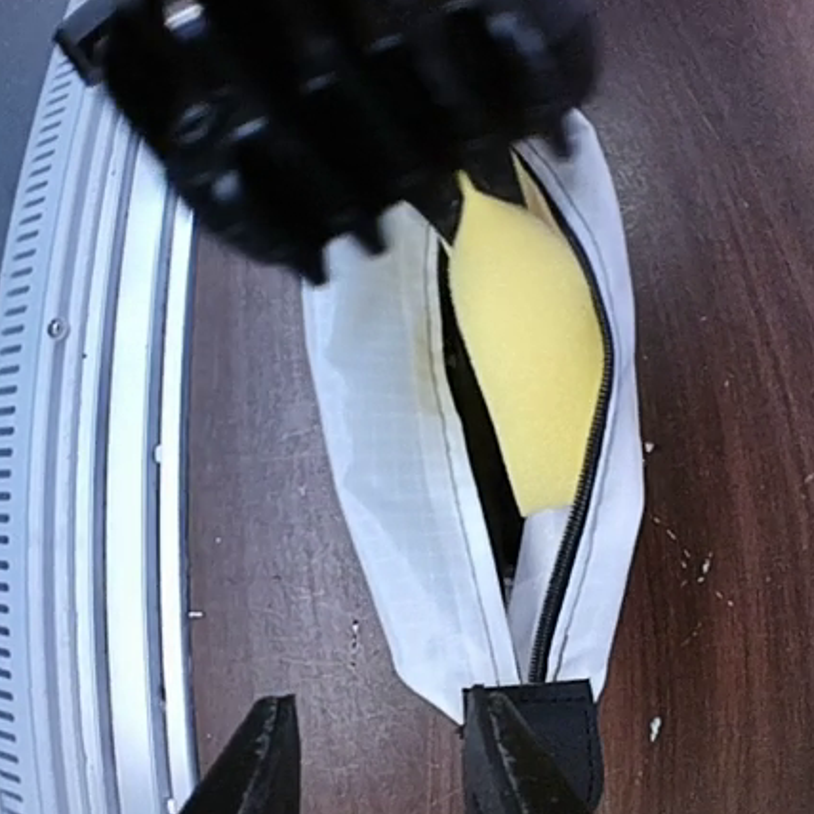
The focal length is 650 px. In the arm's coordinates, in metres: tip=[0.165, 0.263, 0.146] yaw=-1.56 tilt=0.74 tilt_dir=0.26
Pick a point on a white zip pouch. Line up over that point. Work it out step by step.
White zip pouch: pixel (471, 616)
Going straight down, the gripper lands at: (427, 675)
Offset right in the image ≈ 0.010 m
Offset up in the image ≈ 0.014 m
Image right, in the arm's axes = (cos(yaw), sin(yaw)) = (cos(-1.56), sin(-1.56)) = (0.011, -1.000)
Image up, in the arm's axes = (-sin(yaw), cos(yaw)) = (1.000, 0.011)
Move = offset right · image right + offset up · image up = 0.010 · (0.011, -1.000) + 0.014 · (1.000, 0.011) = (0.014, -0.010) m
Goal = tip + move = (0.165, 0.263) + (0.014, -0.010) = (0.179, 0.253) m
Distance to move = √(0.014² + (-0.010)²) = 0.017 m
Lined up already (within 0.02 m)? 0.017 < 0.02, so yes
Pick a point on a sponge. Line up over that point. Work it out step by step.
Sponge: pixel (519, 286)
Going straight down, the gripper lands at: (427, 675)
Offset right in the image ≈ 0.026 m
Offset up in the image ≈ 0.082 m
Image right, in the arm's axes = (cos(yaw), sin(yaw)) = (cos(-1.56), sin(-1.56)) = (0.011, -1.000)
Image up, in the arm's axes = (-sin(yaw), cos(yaw)) = (1.000, 0.011)
Move = offset right · image right + offset up · image up = 0.026 · (0.011, -1.000) + 0.082 · (1.000, 0.011) = (0.082, -0.025) m
Goal = tip + move = (0.165, 0.263) + (0.082, -0.025) = (0.247, 0.238) m
Distance to move = √(0.082² + (-0.025)²) = 0.086 m
Lined up already (within 0.02 m)? 0.086 ≥ 0.02, so no
